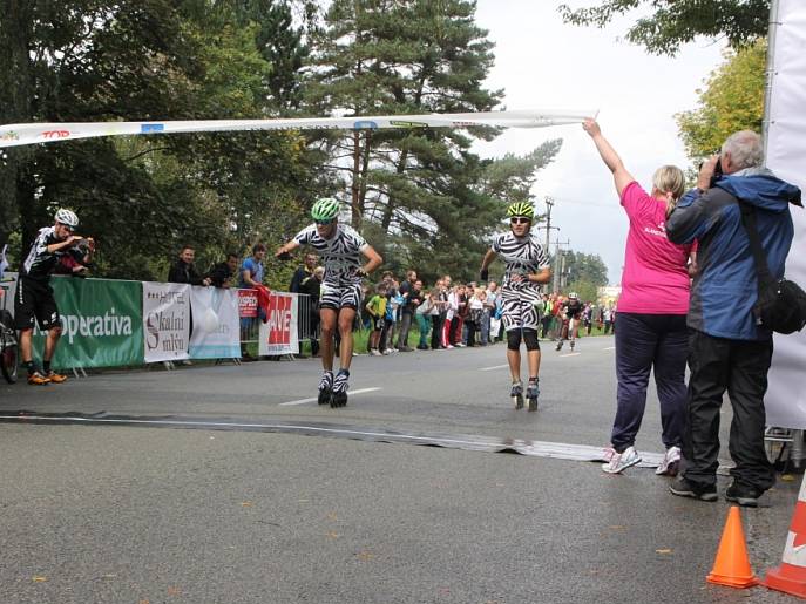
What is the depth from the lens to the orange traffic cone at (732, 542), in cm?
444.5
